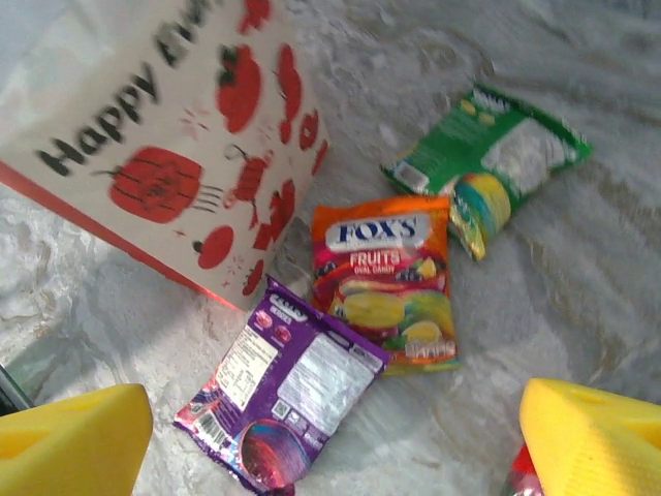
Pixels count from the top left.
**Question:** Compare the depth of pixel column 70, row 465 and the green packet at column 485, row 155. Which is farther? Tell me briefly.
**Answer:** That's the green packet at column 485, row 155.

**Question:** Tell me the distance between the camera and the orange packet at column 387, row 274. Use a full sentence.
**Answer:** The camera is 357 millimetres from the orange packet at column 387, row 274.

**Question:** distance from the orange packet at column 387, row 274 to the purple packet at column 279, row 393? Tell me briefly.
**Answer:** ~136 millimetres

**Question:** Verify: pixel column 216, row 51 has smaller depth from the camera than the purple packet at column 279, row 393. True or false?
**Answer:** true

